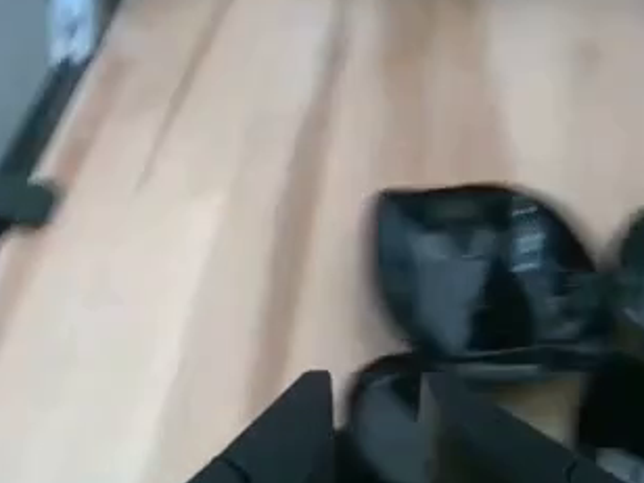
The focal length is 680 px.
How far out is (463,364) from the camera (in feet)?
0.779

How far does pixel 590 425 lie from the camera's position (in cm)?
23.1

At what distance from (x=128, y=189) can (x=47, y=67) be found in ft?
0.385

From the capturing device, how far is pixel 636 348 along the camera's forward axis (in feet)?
0.766

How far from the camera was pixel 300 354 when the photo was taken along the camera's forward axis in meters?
0.264

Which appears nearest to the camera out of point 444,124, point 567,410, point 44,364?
point 567,410

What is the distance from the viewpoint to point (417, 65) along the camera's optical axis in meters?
0.372

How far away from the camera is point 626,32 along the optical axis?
37.6 cm

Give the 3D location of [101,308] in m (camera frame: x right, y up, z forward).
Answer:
(-0.092, -0.028, 0.283)

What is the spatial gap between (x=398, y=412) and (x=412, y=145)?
0.487 ft

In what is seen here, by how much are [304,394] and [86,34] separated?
356mm

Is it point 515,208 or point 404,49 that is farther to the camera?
point 404,49

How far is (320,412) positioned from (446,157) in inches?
9.97

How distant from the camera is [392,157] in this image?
32.9 centimetres

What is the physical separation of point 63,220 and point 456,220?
178mm

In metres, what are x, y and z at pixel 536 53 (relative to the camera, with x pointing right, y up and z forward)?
(0.114, 0.099, 0.371)

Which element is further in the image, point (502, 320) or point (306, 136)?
point (306, 136)

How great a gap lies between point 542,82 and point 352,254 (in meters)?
0.146

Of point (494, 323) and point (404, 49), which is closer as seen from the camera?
point (494, 323)

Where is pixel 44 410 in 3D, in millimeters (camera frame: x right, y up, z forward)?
(-105, -64, 253)

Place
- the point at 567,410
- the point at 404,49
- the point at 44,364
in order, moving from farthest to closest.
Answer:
the point at 404,49 → the point at 44,364 → the point at 567,410

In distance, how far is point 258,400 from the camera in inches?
9.93

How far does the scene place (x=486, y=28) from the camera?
388 mm
